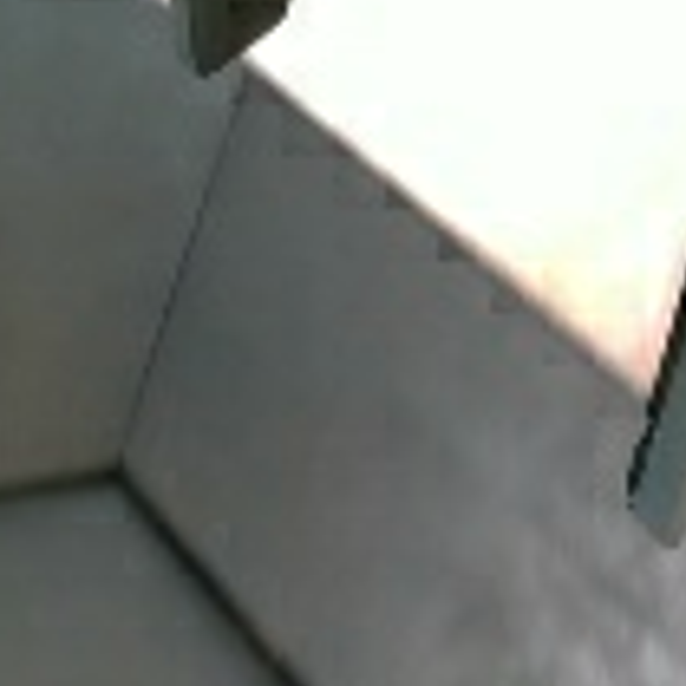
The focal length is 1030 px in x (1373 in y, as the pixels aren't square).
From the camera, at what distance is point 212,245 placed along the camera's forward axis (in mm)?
591

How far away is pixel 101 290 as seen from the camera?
53.9 centimetres

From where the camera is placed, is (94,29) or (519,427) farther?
(94,29)

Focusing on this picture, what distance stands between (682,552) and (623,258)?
6.78 inches

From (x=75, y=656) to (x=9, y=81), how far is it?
215 millimetres

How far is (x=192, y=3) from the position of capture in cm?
15.1

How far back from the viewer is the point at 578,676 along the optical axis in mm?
458

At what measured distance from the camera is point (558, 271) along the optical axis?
2.068 ft

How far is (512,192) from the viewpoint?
2.142 ft

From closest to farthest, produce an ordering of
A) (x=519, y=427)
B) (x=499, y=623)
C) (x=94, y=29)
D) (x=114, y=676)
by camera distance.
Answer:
(x=114, y=676), (x=499, y=623), (x=519, y=427), (x=94, y=29)

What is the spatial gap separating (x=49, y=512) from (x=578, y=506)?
0.257 meters

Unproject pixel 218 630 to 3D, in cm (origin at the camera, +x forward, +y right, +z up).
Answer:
(48.9, -5.9, -10.4)

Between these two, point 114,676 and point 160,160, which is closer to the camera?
point 114,676

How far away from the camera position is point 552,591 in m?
0.477

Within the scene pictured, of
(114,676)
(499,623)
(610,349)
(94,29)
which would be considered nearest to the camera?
(114,676)

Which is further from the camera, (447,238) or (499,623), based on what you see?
(447,238)

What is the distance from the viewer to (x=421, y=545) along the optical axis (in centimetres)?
49.5

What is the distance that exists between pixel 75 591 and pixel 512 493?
0.693 feet

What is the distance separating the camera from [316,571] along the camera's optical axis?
49.5 centimetres

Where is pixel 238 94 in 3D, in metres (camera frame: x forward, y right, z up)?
(0.644, -0.064, 0.115)

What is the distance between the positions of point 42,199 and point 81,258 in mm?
30

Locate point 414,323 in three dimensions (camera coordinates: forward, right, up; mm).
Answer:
(553, 39, 7)
